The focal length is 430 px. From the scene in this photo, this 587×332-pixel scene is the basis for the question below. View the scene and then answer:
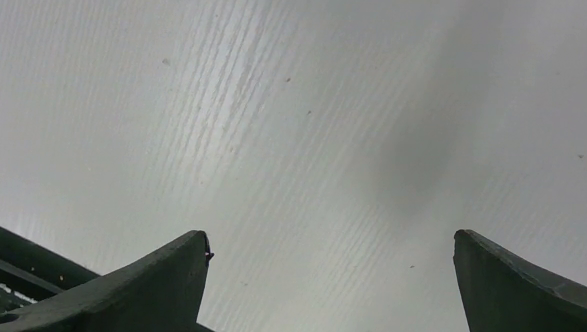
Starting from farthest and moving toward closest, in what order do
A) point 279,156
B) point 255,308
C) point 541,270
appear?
point 255,308, point 279,156, point 541,270

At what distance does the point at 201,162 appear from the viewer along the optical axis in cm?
25.9

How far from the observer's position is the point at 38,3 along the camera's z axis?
25.5 centimetres

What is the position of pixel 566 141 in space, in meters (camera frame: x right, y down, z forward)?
(0.142, -0.013, 0.212)

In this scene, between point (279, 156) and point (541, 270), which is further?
point (279, 156)

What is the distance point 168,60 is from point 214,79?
0.028m

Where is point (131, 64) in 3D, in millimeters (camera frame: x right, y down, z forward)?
(-89, -56, 253)

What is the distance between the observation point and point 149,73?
25.2cm

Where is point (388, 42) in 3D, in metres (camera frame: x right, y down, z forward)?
(0.049, -0.063, 0.220)

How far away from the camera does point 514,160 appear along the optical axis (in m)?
0.220

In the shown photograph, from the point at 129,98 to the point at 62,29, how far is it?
5.1cm

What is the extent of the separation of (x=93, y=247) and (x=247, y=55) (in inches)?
6.40

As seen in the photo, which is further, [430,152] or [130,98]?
[130,98]

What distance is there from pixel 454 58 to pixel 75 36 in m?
0.207

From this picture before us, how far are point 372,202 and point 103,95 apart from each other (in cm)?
16.6

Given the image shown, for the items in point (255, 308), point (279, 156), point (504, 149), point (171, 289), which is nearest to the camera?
point (171, 289)

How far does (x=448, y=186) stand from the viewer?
23.1 centimetres

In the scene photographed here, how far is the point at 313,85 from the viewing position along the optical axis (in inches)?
9.20

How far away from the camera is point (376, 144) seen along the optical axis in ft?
0.768

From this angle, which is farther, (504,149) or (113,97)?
(113,97)

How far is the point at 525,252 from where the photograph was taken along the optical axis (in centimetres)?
23.1

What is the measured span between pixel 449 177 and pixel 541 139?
51mm

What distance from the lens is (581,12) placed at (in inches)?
7.78
